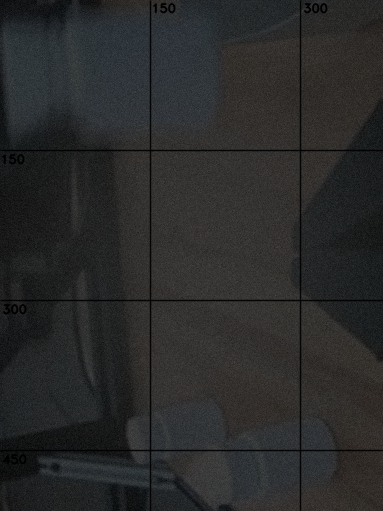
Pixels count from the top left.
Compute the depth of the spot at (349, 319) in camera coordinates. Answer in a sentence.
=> It's 8.3 cm away.
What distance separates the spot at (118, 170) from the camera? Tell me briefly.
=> Somewhere near 72.9 cm.
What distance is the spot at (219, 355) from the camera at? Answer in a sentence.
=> The spot at (219, 355) sits about 56.2 cm away.
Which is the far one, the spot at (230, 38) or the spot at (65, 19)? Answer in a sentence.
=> The farther one is the spot at (230, 38).
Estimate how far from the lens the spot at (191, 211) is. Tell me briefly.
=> 58.1 cm.
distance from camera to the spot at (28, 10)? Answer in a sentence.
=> Its depth is about 26.6 cm.
